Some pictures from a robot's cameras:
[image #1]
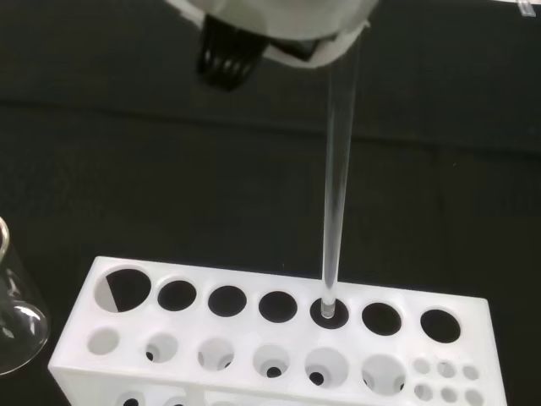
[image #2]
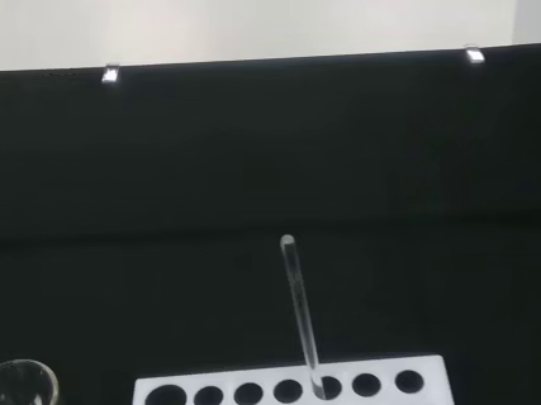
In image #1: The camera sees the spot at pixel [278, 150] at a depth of 505 mm.
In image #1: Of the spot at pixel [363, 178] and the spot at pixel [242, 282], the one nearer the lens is the spot at pixel [242, 282].
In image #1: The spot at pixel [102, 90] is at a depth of 562 mm.
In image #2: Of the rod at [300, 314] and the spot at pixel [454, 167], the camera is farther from the spot at pixel [454, 167].
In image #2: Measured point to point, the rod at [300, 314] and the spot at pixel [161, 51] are 2048 mm apart.
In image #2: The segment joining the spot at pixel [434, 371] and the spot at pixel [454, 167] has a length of 356 mm.
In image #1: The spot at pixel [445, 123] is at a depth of 545 mm.
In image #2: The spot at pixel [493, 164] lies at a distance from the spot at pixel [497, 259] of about 149 mm.
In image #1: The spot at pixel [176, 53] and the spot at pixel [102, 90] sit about 106 mm from each other.
